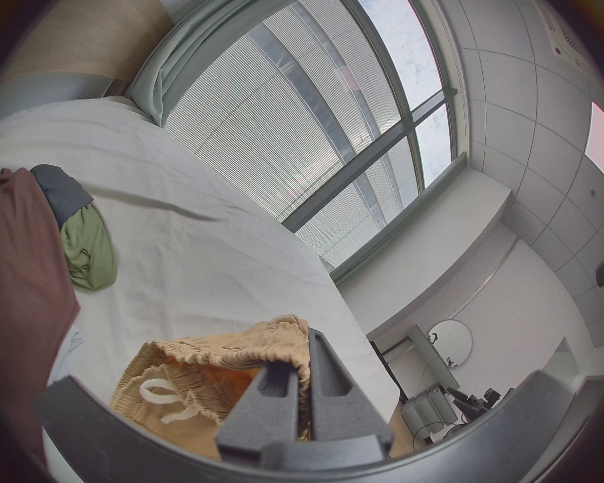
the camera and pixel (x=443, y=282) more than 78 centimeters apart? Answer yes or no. yes
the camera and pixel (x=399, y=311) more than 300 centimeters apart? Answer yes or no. no
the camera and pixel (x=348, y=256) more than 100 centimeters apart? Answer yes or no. yes
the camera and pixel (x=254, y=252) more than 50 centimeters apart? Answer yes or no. yes
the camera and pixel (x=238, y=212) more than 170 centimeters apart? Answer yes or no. no
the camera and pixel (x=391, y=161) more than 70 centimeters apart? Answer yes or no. yes
